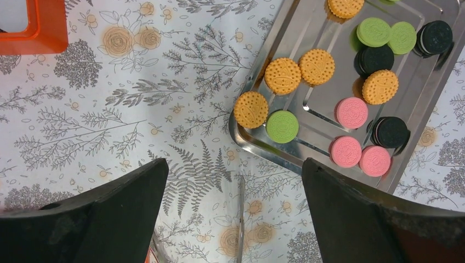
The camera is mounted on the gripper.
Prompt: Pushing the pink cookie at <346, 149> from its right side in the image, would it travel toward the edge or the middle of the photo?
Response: The middle.

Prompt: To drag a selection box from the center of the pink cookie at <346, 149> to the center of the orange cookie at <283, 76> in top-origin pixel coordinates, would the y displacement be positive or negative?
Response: Negative.

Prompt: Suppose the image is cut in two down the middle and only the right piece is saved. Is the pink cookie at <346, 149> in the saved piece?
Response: Yes.

